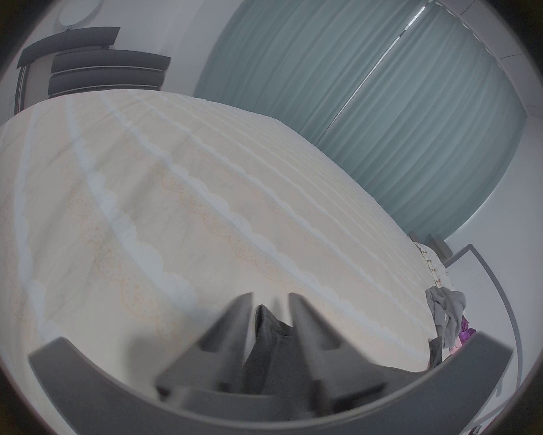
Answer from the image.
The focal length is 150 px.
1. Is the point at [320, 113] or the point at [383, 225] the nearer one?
the point at [383, 225]
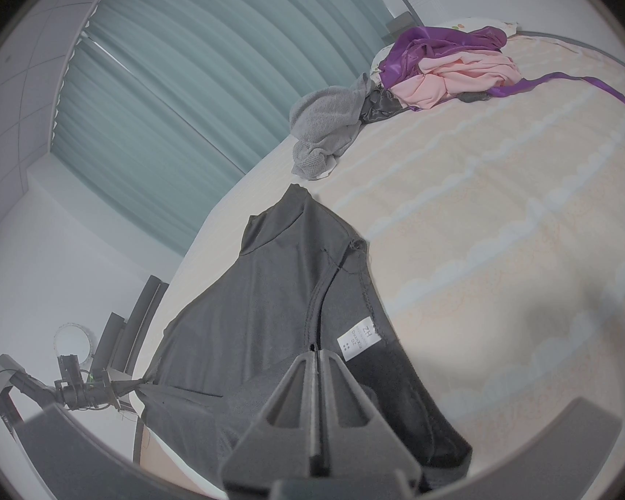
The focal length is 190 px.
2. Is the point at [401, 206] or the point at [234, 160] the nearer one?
the point at [401, 206]
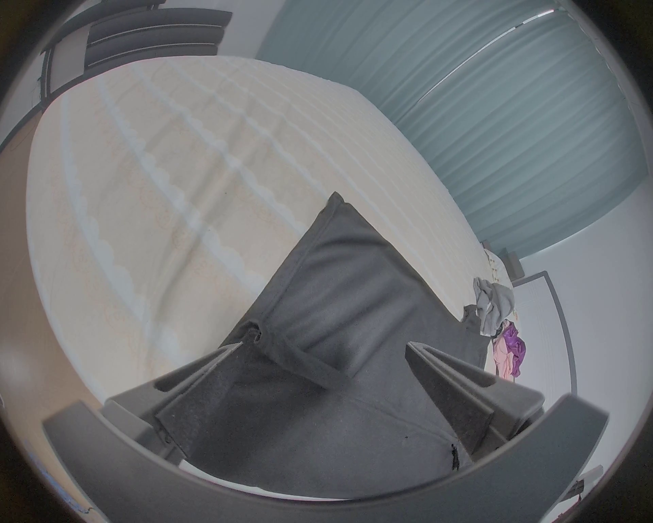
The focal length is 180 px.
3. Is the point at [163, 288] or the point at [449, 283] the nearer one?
the point at [163, 288]
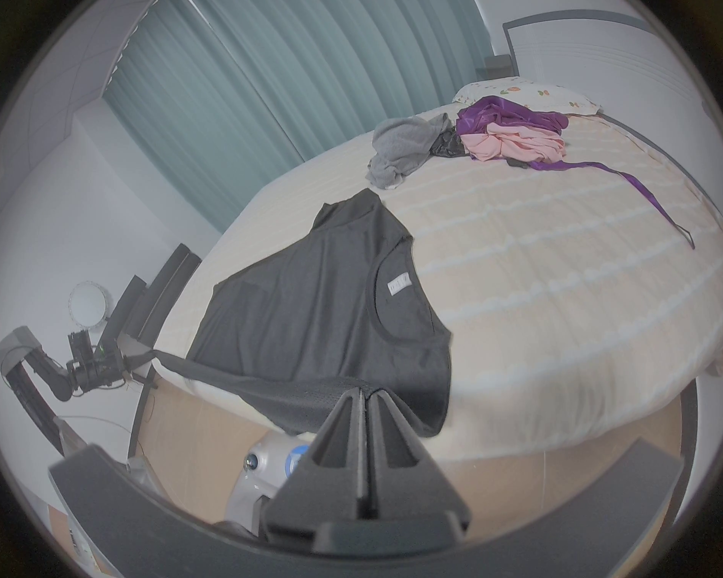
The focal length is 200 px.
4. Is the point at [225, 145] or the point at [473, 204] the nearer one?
the point at [473, 204]
